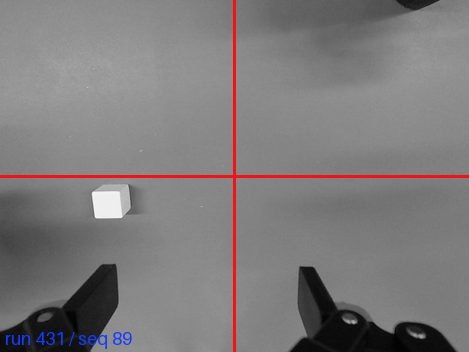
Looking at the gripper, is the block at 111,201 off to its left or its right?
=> Left, judging by the image.
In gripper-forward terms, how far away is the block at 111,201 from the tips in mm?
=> 363 mm along the approach axis.
